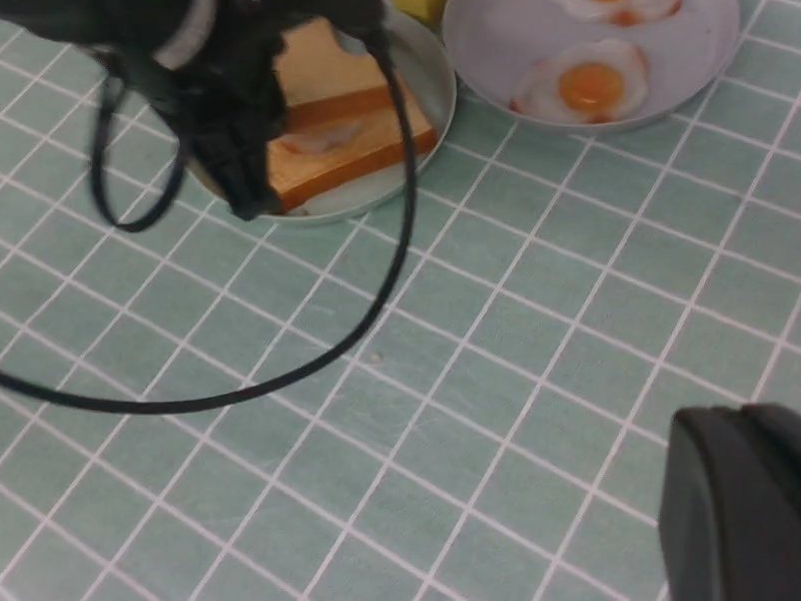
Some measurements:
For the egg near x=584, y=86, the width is 78 millimeters.
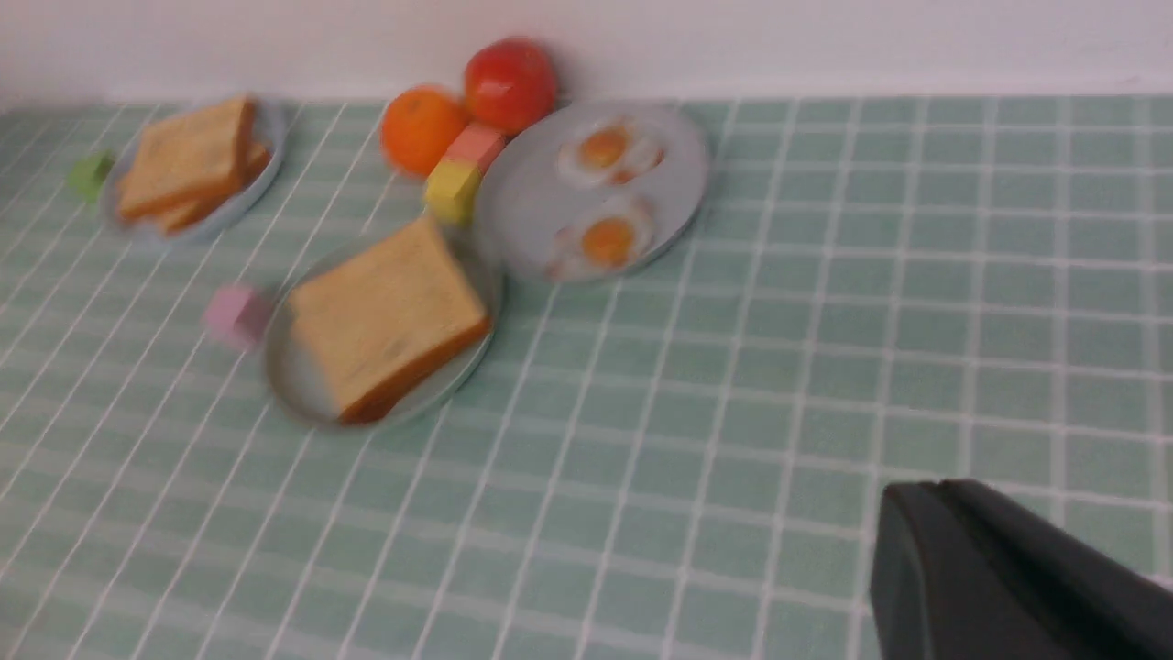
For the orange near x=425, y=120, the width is 60 millimeters.
